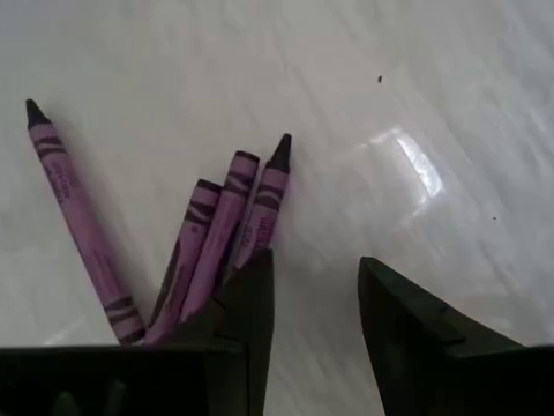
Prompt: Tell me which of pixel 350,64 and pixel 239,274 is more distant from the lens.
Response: Pixel 350,64

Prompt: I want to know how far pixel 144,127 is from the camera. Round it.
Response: Roughly 14 centimeters

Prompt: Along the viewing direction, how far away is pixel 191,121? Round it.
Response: Roughly 14 centimeters

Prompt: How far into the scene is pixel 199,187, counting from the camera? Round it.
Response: Roughly 12 centimeters

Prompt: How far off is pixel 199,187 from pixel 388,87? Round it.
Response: Roughly 7 centimeters

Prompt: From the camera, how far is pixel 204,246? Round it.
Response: Roughly 12 centimeters

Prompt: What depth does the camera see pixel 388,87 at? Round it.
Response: Roughly 13 centimeters

